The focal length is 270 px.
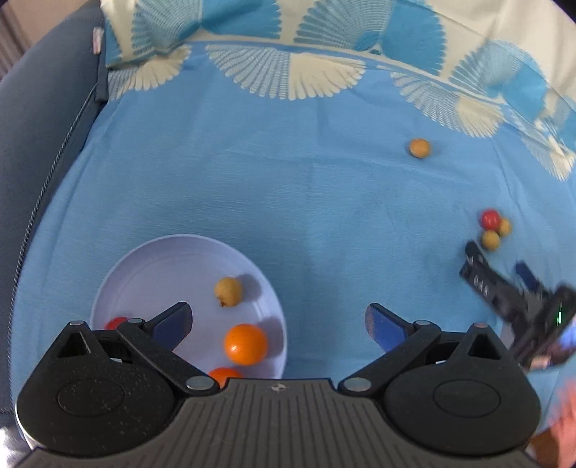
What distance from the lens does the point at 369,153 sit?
1.018ft

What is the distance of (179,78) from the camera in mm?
346

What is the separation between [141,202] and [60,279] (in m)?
0.140

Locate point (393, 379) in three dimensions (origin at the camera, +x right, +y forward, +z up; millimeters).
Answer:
(31, 62, -38)

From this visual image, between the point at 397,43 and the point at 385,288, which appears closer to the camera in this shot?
the point at 385,288

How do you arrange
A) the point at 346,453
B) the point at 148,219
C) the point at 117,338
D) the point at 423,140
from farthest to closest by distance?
the point at 423,140 → the point at 148,219 → the point at 117,338 → the point at 346,453

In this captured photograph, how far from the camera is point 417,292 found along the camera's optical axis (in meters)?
0.255

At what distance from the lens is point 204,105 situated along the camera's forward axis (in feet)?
1.068

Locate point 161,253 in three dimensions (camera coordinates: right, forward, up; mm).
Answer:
(-117, 245, -12)

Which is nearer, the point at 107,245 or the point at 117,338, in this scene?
the point at 117,338

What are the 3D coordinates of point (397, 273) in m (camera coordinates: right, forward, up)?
(0.122, 0.262, -0.034)

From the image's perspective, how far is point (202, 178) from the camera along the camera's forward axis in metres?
0.291

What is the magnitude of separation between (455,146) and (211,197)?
1.158 feet

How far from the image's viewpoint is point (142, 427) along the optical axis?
1.64 inches

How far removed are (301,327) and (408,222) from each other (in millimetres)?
167

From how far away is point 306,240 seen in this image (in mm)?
273

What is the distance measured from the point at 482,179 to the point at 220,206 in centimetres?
36.8

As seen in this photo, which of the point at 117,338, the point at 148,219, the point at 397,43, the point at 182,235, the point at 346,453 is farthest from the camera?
the point at 397,43

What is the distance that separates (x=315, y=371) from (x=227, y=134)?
0.286 meters

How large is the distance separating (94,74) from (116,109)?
0.106 meters

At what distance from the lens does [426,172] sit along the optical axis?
1.000ft

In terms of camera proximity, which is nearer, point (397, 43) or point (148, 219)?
point (148, 219)

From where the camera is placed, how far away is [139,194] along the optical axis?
0.281m
